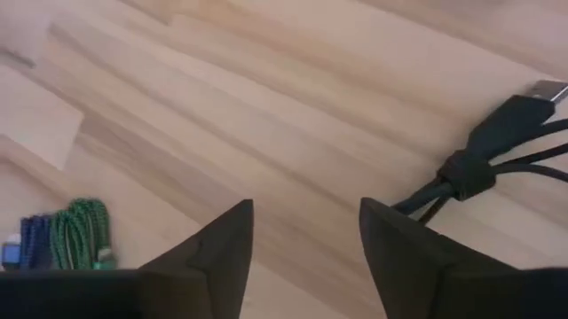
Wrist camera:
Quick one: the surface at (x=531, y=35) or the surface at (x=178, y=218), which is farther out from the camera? the surface at (x=178, y=218)
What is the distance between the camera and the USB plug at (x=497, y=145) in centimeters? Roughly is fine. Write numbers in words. twelve centimetres
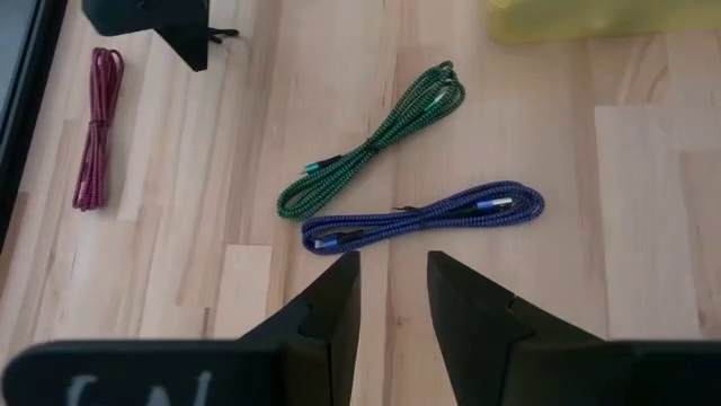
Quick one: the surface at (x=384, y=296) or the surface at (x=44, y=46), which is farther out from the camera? the surface at (x=44, y=46)
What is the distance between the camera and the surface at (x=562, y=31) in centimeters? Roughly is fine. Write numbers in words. twenty-six centimetres
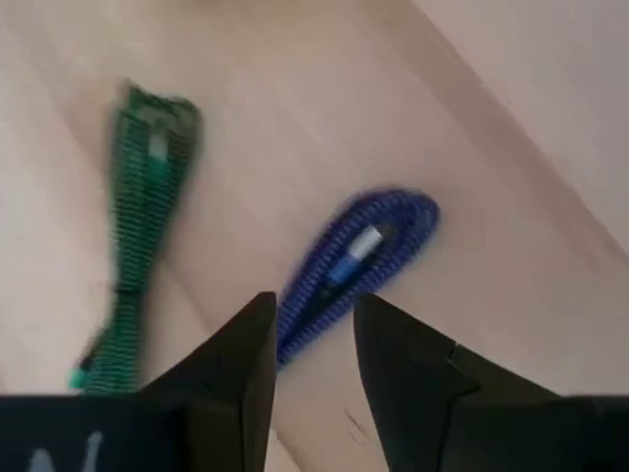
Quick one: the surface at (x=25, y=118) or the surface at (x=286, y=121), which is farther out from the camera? the surface at (x=25, y=118)
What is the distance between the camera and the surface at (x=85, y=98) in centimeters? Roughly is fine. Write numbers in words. eighteen centimetres
